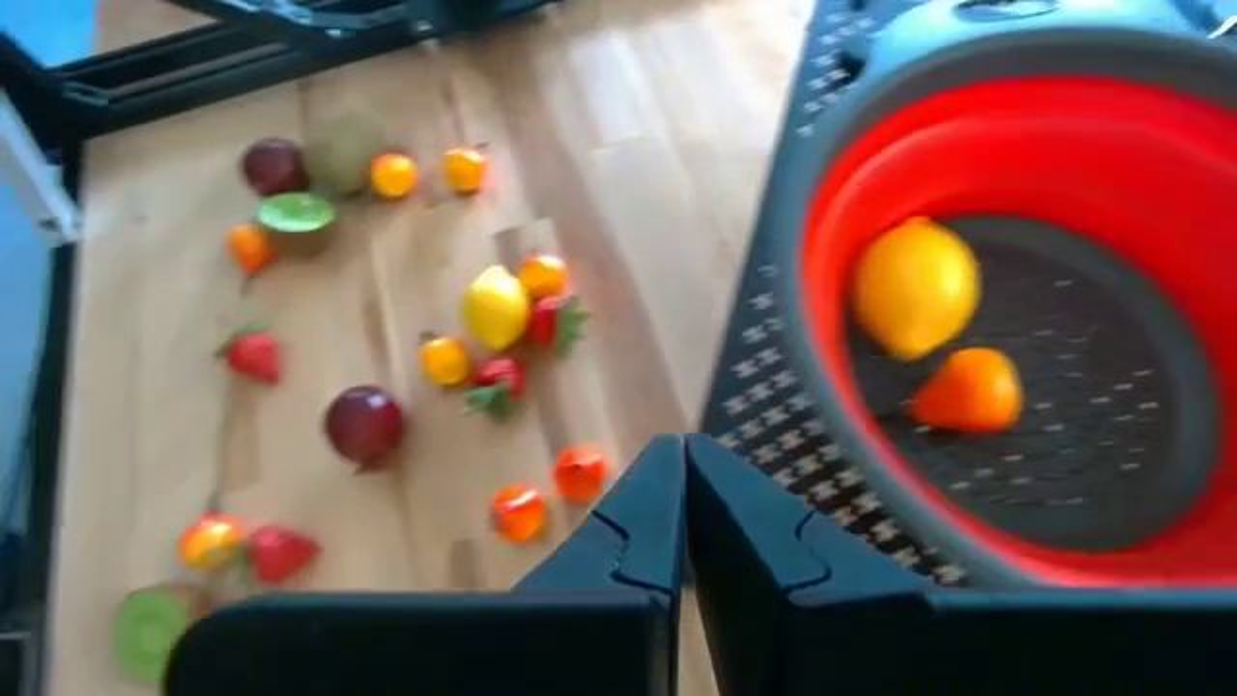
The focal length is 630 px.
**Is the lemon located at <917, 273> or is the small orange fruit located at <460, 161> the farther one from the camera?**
The small orange fruit.

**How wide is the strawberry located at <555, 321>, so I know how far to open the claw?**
3.3 cm.

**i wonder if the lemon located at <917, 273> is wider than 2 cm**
Yes.

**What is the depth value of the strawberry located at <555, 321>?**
39.5 cm.

